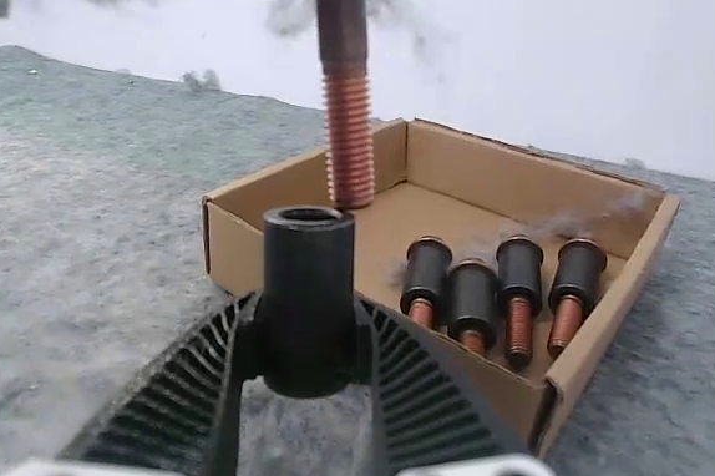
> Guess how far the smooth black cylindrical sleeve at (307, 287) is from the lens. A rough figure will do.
I'd estimate 11 cm.
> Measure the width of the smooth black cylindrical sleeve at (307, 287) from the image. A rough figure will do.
Close to 2 cm.
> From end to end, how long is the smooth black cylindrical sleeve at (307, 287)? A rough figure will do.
Probably 4 cm.
